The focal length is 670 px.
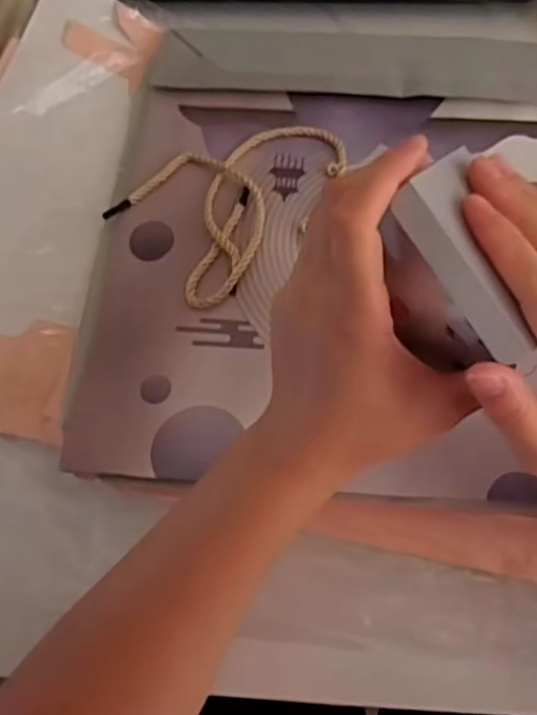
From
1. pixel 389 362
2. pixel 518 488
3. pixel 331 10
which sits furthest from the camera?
pixel 331 10

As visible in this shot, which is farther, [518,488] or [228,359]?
[228,359]

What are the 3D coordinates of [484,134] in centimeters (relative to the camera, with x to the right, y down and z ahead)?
(15.4, -15.9, 45.2)

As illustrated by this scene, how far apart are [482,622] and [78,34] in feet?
1.566

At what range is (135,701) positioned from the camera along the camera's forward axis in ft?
1.063

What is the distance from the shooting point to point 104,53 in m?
0.504

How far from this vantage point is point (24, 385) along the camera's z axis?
16.73 inches

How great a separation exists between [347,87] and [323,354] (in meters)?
0.274

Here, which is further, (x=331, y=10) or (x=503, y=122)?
(x=331, y=10)

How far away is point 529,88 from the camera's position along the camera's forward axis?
460mm

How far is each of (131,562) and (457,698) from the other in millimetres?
183

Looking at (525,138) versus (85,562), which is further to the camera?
(525,138)

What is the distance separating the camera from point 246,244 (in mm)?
438

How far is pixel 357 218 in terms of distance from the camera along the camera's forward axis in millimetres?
251

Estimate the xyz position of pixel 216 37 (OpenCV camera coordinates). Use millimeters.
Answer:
(-38, -247, 516)

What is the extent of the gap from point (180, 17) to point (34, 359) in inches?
11.58

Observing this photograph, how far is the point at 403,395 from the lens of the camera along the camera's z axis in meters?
0.282

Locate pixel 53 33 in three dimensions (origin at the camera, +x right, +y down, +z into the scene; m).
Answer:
(-0.151, -0.232, 0.494)

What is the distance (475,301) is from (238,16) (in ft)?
1.277

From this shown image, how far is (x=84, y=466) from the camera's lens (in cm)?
39.1

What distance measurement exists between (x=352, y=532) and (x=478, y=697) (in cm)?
10.6

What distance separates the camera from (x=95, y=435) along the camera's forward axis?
39.8cm

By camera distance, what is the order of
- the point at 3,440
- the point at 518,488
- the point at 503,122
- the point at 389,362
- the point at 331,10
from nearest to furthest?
the point at 389,362 → the point at 518,488 → the point at 3,440 → the point at 503,122 → the point at 331,10
